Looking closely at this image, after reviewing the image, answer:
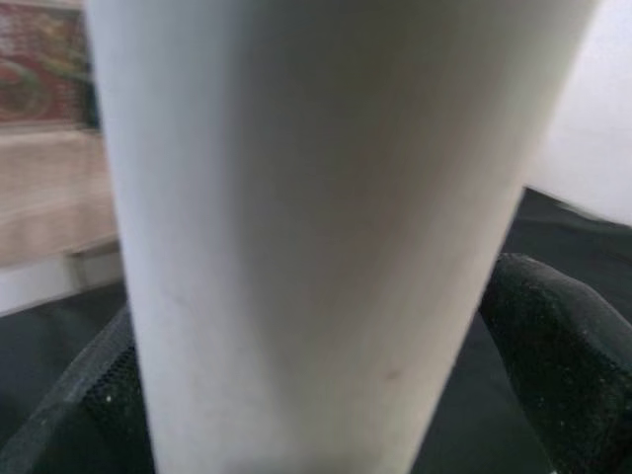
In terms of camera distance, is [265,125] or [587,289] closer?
[265,125]

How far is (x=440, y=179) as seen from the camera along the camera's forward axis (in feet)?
0.18

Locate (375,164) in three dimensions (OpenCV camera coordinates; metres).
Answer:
(0.008, -0.009, 0.052)

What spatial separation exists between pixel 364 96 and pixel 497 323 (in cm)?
5.5

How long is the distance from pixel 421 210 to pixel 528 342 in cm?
3.6

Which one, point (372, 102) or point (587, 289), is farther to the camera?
point (587, 289)

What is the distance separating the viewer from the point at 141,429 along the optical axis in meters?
0.07

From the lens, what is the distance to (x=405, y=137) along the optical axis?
0.05 meters

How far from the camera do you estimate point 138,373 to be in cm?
6.4

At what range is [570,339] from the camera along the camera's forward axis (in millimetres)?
65

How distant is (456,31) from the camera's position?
0.157 feet

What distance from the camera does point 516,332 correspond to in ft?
0.24

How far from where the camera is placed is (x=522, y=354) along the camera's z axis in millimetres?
73

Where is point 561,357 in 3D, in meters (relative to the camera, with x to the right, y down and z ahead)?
(0.040, 0.021, 0.066)

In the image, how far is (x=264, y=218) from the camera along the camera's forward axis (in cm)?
5.5

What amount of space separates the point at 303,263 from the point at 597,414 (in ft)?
0.16

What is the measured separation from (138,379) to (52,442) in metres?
0.01

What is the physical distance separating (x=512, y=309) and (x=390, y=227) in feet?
0.12

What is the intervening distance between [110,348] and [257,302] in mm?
27

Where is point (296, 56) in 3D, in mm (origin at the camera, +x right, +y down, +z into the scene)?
(-2, -21, 48)
